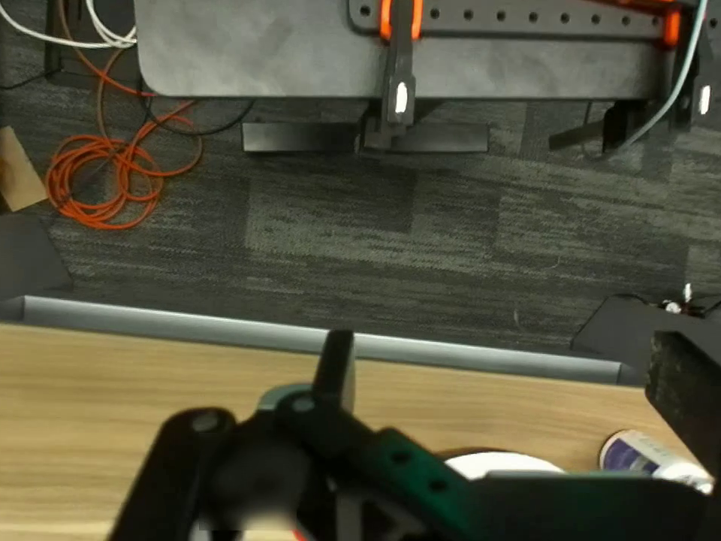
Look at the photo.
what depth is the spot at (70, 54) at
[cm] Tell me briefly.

It's about 143.2 centimeters away.

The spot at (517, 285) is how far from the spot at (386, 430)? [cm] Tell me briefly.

The distance is about 157.9 centimeters.

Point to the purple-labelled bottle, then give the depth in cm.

(641, 454), 37.2 centimeters

